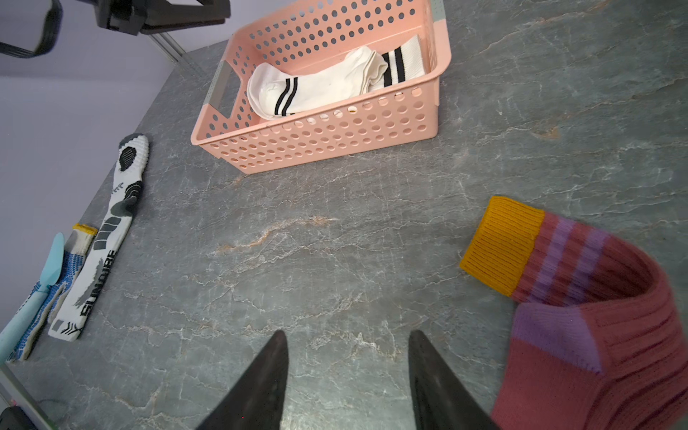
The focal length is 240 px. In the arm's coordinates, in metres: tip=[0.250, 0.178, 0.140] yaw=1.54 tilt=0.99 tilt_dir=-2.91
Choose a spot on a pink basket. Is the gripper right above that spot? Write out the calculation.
Pink basket: pixel (302, 39)
Where the gripper would land: (403, 345)
Gap right in the picture ≈ -0.103 m
Gap up in the picture ≈ 0.372 m
Picture right, in the arm's axes = (cos(yaw), sin(yaw)) = (cos(1.54), sin(1.54)) = (0.031, 1.000)
Picture up, in the arm's axes = (-sin(yaw), cos(yaw)) = (-1.000, 0.031)
Move = gap right · picture right + gap up · picture up = -0.103 · (0.031, 1.000) + 0.372 · (-1.000, 0.031) = (-0.375, -0.091) m
Goal = tip + move = (0.250, 0.178) + (-0.375, -0.091) = (-0.125, 0.087) m
Distance to move = √((-0.375)² + (-0.091)²) = 0.386 m
Lined up (within 0.02 m)? 0.386 ≥ 0.02, so no
